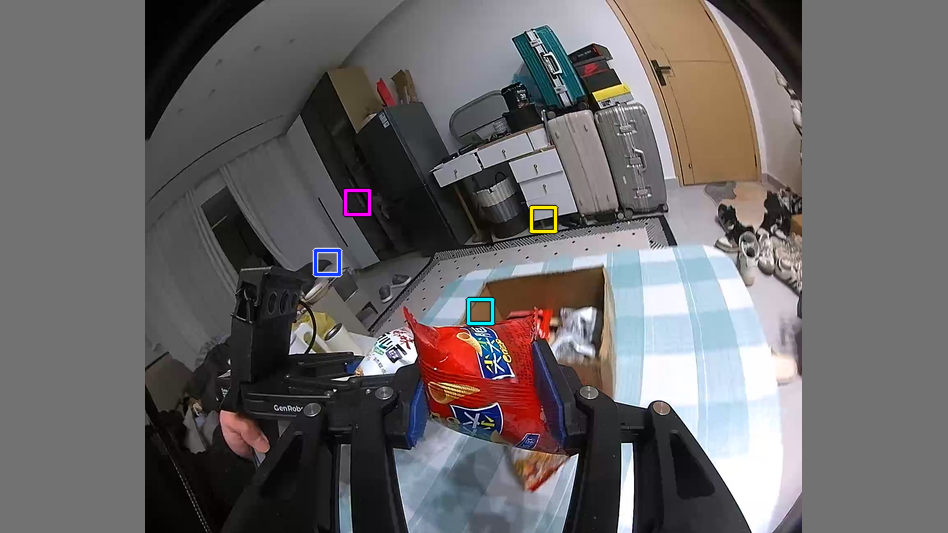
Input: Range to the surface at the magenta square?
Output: approximately 2845 mm
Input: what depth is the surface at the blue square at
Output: approximately 2083 mm
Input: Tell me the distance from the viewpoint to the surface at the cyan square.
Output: approximately 428 mm
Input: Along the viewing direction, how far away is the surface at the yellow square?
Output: approximately 2363 mm
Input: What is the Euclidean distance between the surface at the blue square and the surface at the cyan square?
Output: approximately 2257 mm
